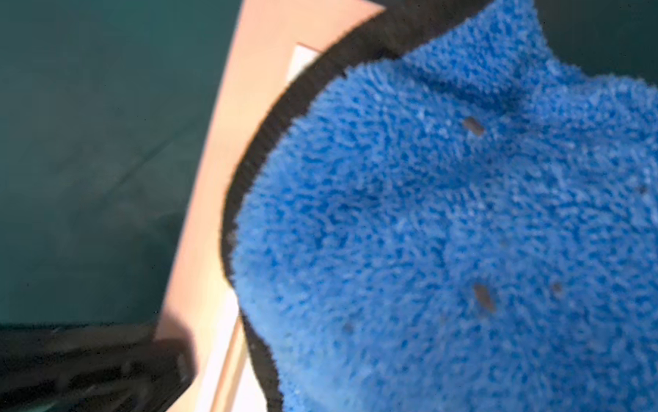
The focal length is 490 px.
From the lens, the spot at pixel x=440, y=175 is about 0.086 m away.
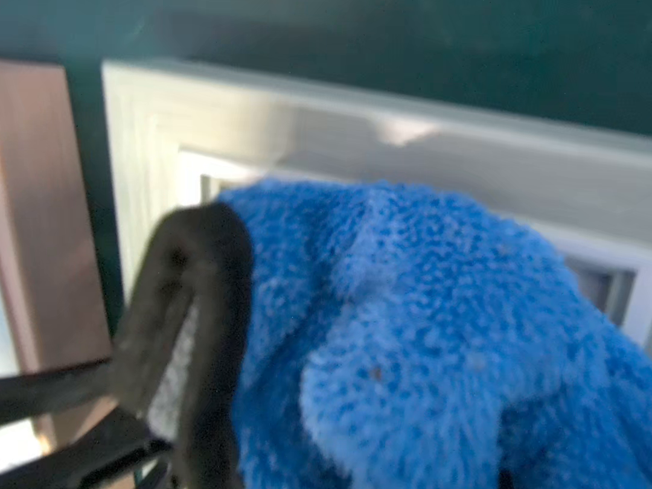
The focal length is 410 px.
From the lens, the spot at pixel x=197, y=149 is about 0.103 m away.
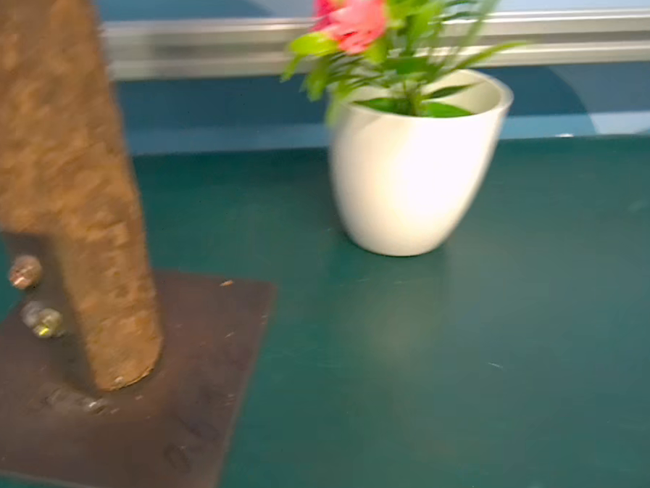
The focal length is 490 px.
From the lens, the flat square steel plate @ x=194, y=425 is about 0.194 m away.
